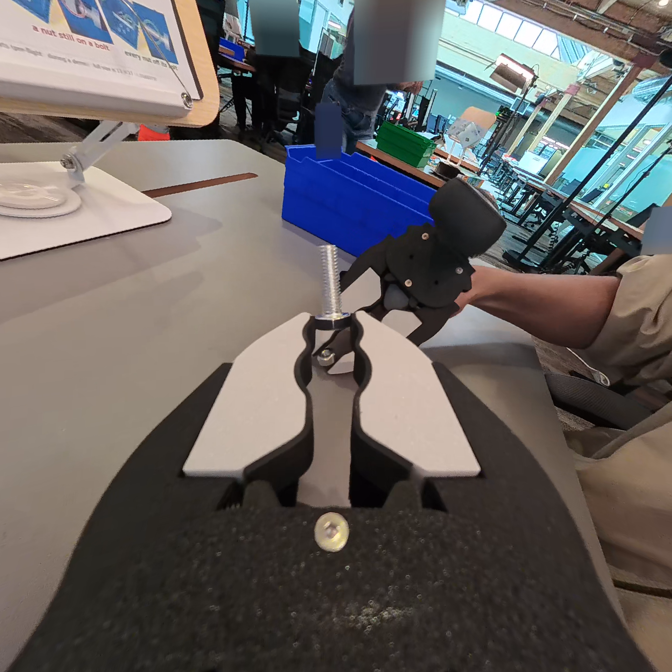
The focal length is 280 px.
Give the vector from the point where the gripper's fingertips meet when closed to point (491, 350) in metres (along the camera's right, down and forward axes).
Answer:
(0.215, 0.029, 0.244)

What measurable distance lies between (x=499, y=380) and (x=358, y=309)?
8.50 inches

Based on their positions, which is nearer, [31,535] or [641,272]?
[31,535]

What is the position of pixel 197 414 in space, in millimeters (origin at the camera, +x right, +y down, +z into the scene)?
(-37, 21, 76)

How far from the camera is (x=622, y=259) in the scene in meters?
2.416

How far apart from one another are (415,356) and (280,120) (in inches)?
157.41

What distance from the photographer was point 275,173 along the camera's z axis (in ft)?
2.064

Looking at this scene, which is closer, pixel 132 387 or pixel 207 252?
pixel 132 387

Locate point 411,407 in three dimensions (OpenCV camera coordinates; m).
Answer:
(0.021, 0.020, 0.078)

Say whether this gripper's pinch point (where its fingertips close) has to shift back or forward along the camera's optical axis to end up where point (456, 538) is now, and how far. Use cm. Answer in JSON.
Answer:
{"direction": "back", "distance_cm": 9.5}

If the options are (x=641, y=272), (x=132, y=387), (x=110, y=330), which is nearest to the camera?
(x=132, y=387)

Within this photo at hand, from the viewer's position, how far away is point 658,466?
25.6 cm

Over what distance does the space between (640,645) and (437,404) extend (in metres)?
0.322

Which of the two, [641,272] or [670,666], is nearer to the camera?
[670,666]

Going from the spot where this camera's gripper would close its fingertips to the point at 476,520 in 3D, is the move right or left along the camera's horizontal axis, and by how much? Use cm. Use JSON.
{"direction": "right", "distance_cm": 2.8}

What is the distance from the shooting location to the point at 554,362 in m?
2.012

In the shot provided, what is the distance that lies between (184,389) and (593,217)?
11.654ft

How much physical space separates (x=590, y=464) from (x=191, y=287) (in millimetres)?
453

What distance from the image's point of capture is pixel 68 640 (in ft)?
0.134

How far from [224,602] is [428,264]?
0.238 m

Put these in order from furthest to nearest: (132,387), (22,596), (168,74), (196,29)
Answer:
(196,29), (168,74), (132,387), (22,596)

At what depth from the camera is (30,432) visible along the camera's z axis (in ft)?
0.518

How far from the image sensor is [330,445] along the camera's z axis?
210 mm

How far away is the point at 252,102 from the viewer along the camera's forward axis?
3241 millimetres

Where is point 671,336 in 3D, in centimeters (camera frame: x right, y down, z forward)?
(37.0, 0.1, 31.1)

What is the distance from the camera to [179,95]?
0.262 m

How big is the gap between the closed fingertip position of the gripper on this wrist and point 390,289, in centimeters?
13.1
